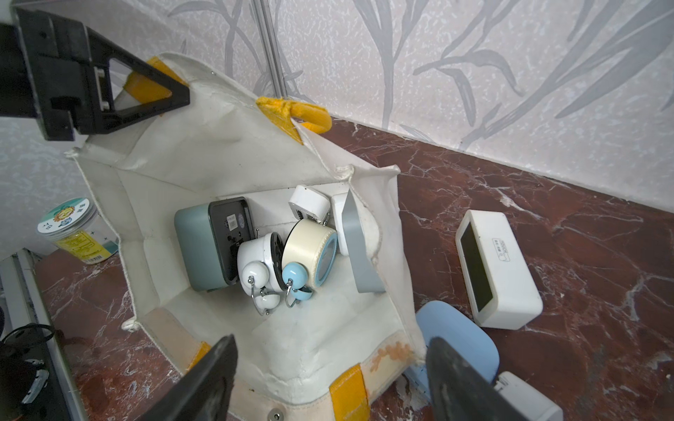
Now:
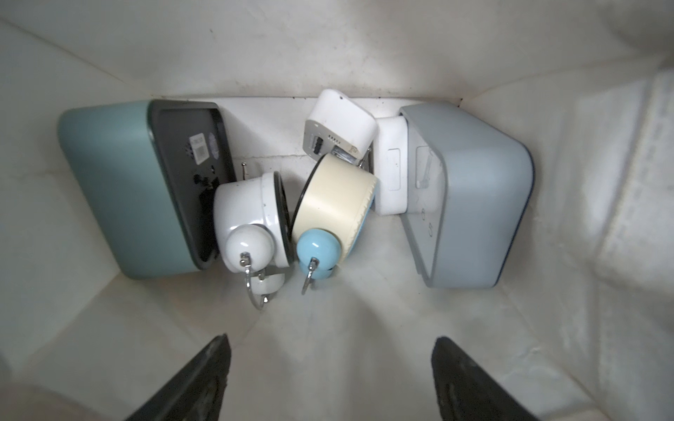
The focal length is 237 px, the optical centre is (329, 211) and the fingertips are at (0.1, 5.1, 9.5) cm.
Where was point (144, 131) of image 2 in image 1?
[206, 216]
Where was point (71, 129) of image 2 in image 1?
[178, 218]
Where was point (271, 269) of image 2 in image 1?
[269, 289]
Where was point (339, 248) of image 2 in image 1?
[306, 273]
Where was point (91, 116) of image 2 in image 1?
[185, 211]
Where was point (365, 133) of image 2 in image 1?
[321, 206]
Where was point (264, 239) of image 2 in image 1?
[262, 269]
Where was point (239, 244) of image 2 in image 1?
[248, 271]
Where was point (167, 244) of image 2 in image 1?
[213, 270]
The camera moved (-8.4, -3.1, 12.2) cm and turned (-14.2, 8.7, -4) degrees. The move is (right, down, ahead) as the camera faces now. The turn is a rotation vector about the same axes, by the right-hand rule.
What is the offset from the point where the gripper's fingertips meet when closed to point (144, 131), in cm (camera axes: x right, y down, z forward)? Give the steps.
Match in image 1: (206, 216)
Lens distortion: small, but non-square pixels can throw off triangulation
Depth by eye ≈ 11.6 cm
Right of the camera ≈ -9.0 cm
Down from the camera ≈ -3.7 cm
Offset = (right, down, depth) - fingertips = (-9.0, -3.7, 11.6) - (0.1, 5.1, 9.5) = (-9.1, -8.8, 2.1) cm
Between the fingers? no
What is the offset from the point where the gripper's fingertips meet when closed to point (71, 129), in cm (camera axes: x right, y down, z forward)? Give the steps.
Match in image 1: (178, 218)
Lens distortion: small, but non-square pixels can throw off triangulation
Depth by eye ≈ 12.0 cm
Right of the camera ≈ -13.1 cm
Down from the camera ≈ -3.9 cm
Offset = (right, down, depth) - fingertips = (-13.1, -3.9, 12.0) - (0.1, 5.1, 9.5) = (-13.2, -9.0, 2.5) cm
Between the fingers? no
